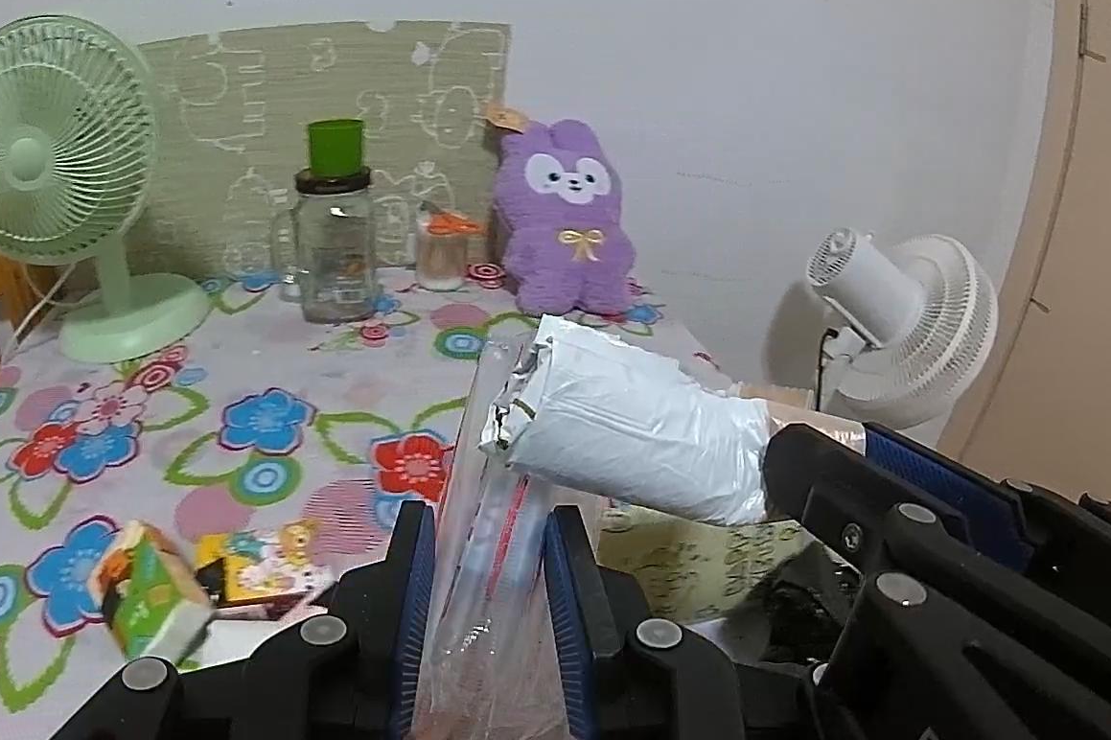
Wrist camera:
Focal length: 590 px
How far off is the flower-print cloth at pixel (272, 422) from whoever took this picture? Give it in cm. About 41.3 cm
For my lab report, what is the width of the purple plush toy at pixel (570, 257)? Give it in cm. About 11.6 cm
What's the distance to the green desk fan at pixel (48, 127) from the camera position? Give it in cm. About 32.0 cm
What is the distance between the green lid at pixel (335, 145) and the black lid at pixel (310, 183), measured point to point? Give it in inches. About 1.6 in
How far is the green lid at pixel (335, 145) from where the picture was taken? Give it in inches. About 18.6 in
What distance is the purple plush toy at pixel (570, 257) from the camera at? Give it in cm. About 55.1 cm
